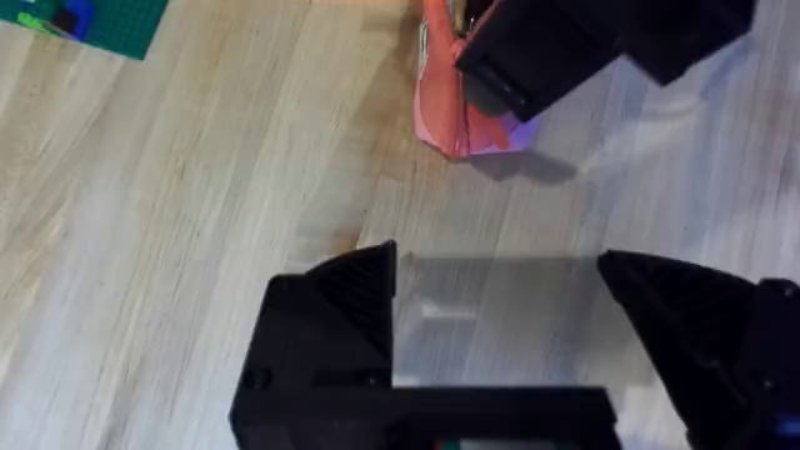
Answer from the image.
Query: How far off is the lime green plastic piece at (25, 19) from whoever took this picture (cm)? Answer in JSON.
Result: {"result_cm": 37.5}
